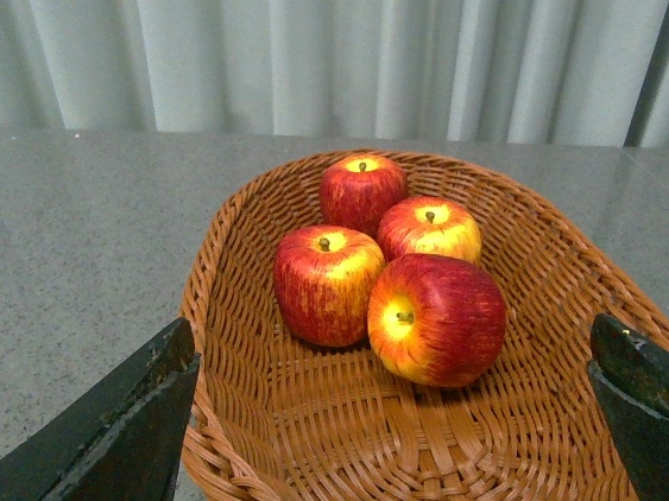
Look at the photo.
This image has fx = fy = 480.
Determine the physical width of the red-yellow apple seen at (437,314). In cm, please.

Around 6.9 cm across.

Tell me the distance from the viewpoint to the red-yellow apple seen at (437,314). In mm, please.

Approximately 222 mm.

